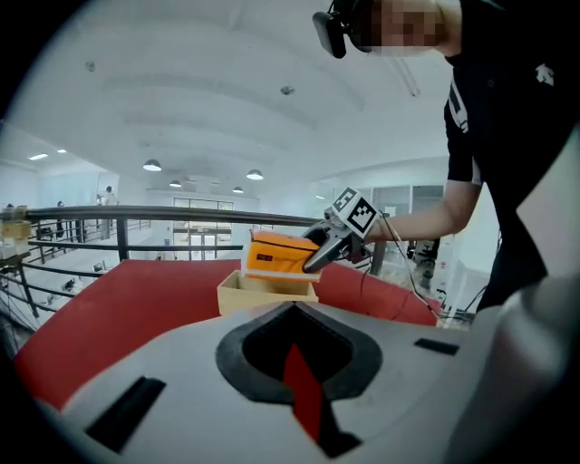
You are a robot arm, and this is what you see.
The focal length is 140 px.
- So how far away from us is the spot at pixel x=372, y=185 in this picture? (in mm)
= 3863
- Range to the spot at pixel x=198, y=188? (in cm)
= 521.3
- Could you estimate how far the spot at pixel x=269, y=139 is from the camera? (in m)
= 3.747
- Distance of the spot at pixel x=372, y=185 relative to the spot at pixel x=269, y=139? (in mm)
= 3560
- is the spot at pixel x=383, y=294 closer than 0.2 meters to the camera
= nope
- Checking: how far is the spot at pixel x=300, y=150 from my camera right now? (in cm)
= 398.9
